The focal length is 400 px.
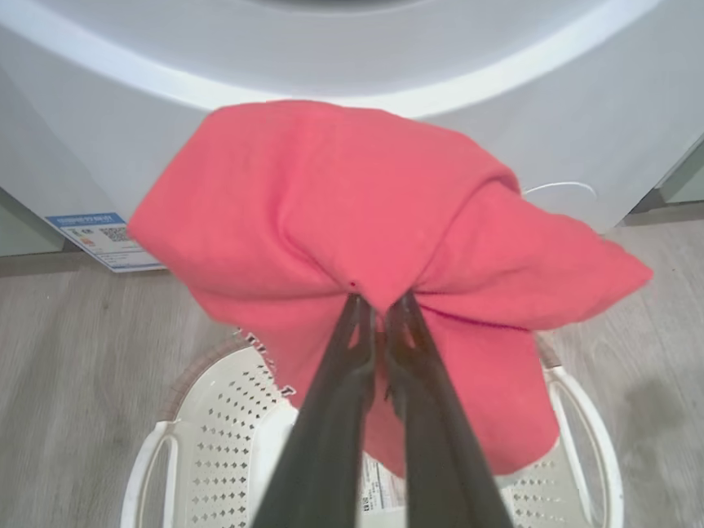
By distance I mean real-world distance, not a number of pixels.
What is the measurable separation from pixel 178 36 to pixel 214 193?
205mm

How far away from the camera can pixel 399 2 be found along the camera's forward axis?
23.3 centimetres

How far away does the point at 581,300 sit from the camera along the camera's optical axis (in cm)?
9.6

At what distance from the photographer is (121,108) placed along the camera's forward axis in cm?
28.1

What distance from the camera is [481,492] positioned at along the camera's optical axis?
0.176 ft

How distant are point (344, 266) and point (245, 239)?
25 millimetres

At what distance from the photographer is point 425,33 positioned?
0.823 feet

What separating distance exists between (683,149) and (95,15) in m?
0.460

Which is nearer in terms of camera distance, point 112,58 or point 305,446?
point 305,446

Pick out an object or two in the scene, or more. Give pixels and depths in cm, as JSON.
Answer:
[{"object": "bright red fabric garment", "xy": [331, 204], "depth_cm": 9.4}]

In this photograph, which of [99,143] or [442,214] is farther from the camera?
[99,143]

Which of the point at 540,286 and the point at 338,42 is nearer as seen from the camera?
the point at 540,286

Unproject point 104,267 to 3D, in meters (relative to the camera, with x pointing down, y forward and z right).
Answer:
(0.004, 0.566, -0.329)

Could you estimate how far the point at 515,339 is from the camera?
10.5 cm

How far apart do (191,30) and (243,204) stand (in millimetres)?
209

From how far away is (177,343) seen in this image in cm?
50.2

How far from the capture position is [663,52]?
0.238 metres

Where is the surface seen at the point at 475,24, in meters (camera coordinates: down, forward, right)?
(-0.155, 0.244, 0.079)
